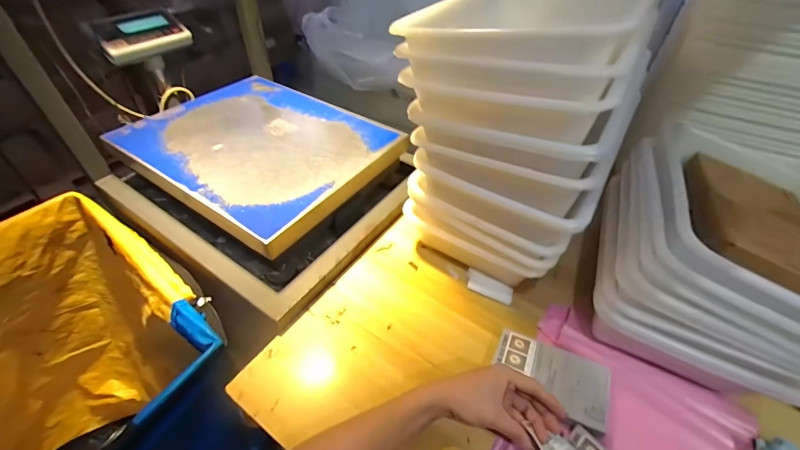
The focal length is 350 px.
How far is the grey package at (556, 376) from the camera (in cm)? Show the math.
Edge pixels: (498, 342), (609, 407)
Real span ≈ 18.7 cm
Span in the image = √((609 − 498)² + (407 − 342)²) = 129 px
Depth = focal length × real span ÷ span in the image = 350 × 18.7 ÷ 129 = 50.7 cm
